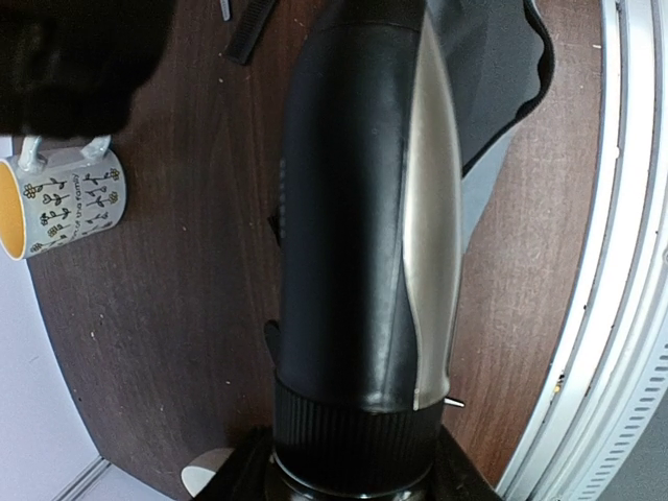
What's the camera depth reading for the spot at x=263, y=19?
It's roughly 21.2 cm from the lens.
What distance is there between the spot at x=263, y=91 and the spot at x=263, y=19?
My estimate is 5.7 cm.
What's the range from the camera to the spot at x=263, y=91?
Roughly 23.2 cm from the viewpoint.
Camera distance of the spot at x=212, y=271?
It's roughly 29.4 cm from the lens.
